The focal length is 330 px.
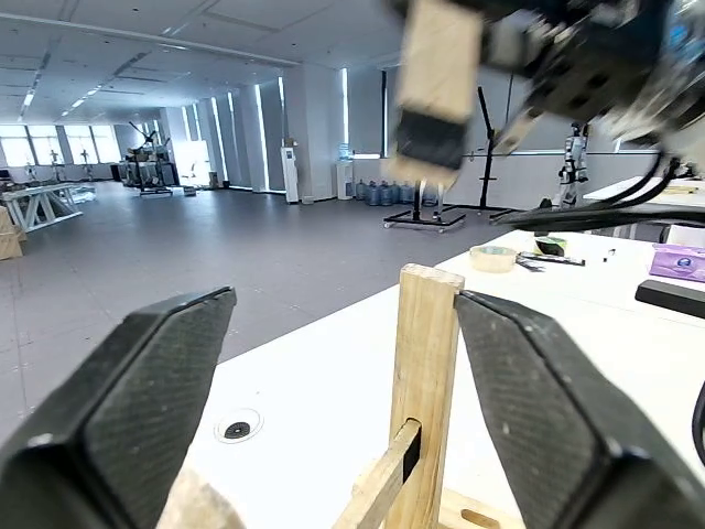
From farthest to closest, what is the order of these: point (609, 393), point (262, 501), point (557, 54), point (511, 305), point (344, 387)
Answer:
point (344, 387) → point (262, 501) → point (557, 54) → point (511, 305) → point (609, 393)

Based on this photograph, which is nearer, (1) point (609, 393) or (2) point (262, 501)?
(1) point (609, 393)

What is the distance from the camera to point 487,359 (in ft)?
0.259

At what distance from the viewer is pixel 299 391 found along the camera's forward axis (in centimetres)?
48.1

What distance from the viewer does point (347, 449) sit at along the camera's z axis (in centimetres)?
38.7

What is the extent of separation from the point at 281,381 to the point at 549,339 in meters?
0.483

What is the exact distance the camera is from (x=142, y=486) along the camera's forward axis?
5.8cm

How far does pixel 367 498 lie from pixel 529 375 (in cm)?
8.5

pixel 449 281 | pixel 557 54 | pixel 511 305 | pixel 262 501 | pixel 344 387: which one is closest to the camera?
pixel 511 305

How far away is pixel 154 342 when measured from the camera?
64 mm

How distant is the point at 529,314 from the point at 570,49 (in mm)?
164

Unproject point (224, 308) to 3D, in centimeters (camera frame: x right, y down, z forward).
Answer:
(-3.7, 0.7, 9.5)

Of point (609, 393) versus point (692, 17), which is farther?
point (692, 17)

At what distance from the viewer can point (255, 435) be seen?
1.333 ft

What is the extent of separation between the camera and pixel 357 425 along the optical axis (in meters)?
0.420

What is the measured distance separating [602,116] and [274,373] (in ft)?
1.600

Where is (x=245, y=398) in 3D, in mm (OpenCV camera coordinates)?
(-153, 163, 469)

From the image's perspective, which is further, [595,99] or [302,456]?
[302,456]

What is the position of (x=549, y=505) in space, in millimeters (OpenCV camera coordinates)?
(33, 38, 57)

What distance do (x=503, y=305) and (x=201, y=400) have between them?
0.075 meters

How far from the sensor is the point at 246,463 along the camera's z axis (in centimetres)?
37.0

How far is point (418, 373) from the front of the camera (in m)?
0.140

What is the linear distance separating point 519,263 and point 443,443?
97.7cm
